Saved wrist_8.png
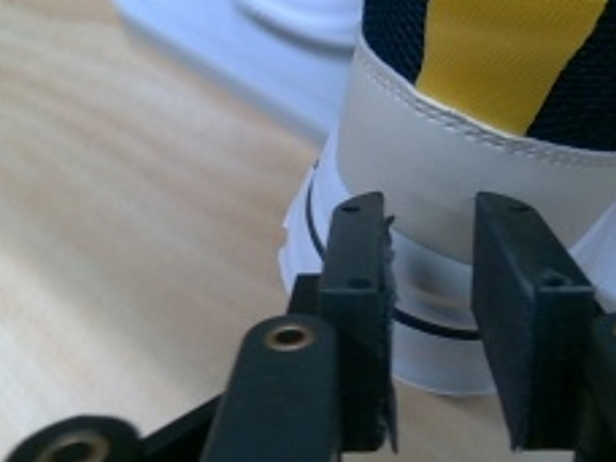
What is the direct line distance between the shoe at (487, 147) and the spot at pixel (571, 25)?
Roughly 22 mm.

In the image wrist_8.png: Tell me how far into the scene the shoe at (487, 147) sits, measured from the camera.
Roughly 92 mm.

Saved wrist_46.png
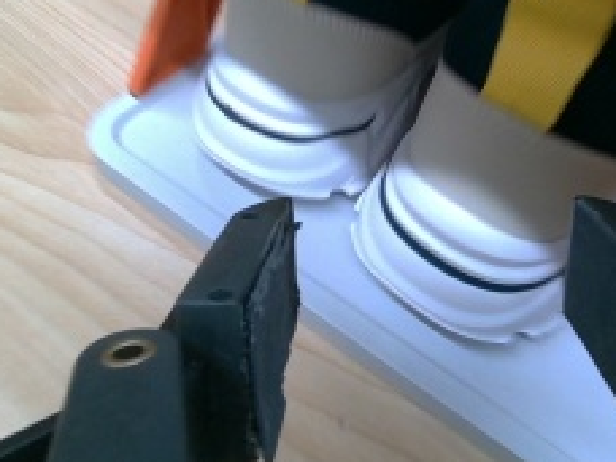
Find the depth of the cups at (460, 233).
Roughly 171 mm.

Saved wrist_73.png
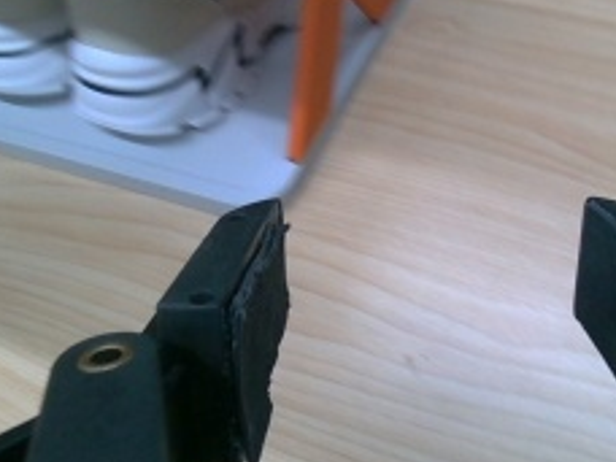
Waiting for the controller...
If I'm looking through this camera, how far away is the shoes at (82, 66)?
Roughly 281 mm.

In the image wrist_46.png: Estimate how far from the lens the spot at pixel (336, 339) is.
Roughly 199 mm.

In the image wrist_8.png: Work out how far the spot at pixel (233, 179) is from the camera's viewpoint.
Roughly 197 mm.

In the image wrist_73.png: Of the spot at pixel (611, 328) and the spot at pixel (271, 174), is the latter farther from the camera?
Yes.

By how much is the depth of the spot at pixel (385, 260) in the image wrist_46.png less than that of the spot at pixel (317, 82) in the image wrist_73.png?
75 mm.

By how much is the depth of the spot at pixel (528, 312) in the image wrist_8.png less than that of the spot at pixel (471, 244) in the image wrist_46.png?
101 mm.

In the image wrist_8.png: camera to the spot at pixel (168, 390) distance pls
Roughly 167 mm.

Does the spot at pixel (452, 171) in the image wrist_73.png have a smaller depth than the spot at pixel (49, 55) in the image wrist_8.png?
No.

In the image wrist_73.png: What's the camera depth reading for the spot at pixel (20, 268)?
Roughly 281 mm.

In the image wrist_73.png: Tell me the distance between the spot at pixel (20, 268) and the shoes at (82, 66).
Roughly 96 mm.

